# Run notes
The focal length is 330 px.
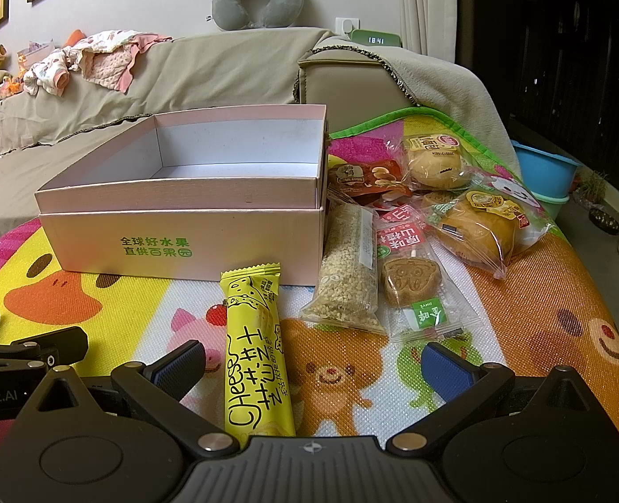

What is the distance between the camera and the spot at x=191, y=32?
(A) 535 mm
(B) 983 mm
B
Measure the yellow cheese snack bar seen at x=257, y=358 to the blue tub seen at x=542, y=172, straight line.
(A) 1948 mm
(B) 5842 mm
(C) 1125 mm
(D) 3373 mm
C
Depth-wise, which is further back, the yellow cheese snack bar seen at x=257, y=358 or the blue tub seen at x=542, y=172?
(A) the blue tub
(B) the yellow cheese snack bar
A
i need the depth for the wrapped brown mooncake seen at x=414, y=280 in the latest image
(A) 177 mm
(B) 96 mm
A
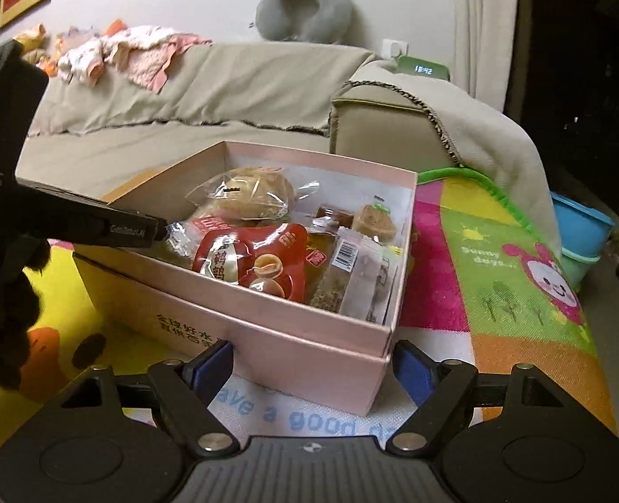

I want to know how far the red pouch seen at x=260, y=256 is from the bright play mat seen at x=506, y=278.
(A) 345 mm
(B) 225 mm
B
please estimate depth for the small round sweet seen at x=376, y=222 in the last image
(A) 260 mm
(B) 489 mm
A
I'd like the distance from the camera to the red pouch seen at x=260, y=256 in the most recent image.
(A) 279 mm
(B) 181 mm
B
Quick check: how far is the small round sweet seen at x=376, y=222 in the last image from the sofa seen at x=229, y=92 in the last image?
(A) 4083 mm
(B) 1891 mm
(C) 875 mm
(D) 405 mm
C
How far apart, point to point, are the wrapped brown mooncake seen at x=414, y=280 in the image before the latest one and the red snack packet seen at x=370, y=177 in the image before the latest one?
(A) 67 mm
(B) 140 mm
B
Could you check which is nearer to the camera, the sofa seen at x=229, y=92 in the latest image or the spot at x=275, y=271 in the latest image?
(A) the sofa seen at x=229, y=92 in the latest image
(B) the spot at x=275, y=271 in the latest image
B
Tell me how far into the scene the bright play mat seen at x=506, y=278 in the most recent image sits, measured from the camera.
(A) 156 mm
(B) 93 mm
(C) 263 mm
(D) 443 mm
C
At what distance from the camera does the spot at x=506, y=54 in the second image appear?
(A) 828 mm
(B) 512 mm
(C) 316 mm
B
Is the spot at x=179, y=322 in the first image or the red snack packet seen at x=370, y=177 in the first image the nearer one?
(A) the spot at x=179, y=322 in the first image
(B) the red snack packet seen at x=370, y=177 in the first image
A
